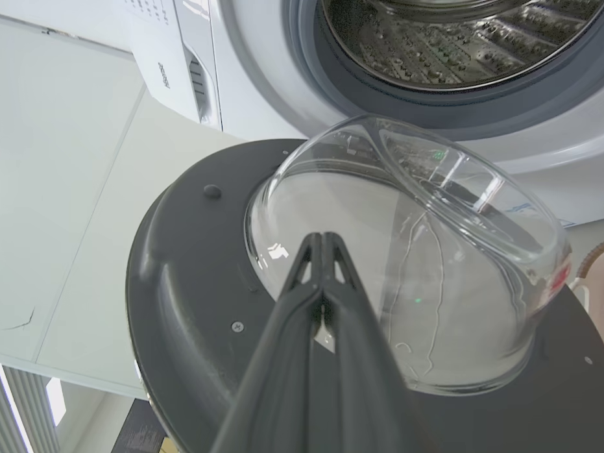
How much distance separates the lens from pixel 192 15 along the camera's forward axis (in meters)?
0.345

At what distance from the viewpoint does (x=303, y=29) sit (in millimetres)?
343

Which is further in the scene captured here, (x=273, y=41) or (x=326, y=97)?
(x=326, y=97)

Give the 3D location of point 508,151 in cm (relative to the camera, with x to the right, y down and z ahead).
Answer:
(30.3, -11.0, 45.2)

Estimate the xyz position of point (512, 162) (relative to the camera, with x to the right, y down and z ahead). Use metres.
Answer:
(0.316, -0.097, 0.465)

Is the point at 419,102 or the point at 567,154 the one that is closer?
the point at 567,154

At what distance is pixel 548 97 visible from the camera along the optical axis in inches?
13.75

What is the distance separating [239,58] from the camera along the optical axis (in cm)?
39.5

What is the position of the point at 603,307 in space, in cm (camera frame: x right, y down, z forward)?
(45.1, 12.1, 44.6)

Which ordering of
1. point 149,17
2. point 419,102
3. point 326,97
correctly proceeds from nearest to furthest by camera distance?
point 149,17 < point 326,97 < point 419,102

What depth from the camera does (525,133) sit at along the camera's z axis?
1.345 ft

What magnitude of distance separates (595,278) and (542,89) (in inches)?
12.17

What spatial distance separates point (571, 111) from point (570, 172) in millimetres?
128

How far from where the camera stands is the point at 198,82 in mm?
450

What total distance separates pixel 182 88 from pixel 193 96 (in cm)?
1.8

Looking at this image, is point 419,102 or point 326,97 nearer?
point 326,97

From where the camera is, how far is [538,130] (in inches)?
15.61

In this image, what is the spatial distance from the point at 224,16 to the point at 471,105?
0.353m

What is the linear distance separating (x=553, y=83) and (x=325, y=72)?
267 millimetres

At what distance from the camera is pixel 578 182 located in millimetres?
457

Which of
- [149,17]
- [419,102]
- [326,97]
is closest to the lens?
[149,17]

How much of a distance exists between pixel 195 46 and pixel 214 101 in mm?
101

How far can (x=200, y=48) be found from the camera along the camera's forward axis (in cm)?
38.9
